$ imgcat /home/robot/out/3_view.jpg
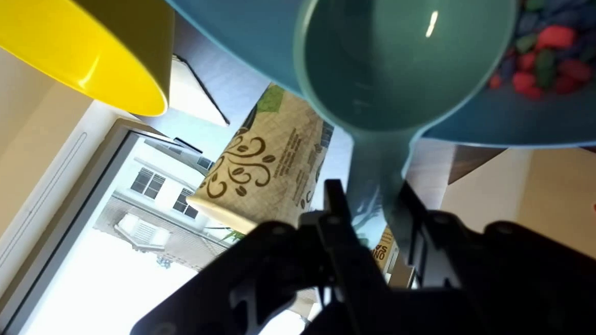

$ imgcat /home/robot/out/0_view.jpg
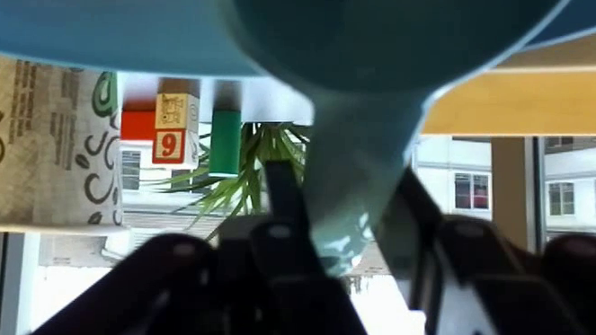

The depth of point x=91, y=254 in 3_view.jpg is 66.2 in.
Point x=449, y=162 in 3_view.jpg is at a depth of 12.6 in.
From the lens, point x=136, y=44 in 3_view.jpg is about 7.8 in away.
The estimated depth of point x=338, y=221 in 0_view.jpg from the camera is 6.1 in.
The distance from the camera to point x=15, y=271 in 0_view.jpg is 63.0 in.
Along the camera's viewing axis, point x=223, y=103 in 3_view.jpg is 15.7 in out.
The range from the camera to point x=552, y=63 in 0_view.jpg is 7.2 in.
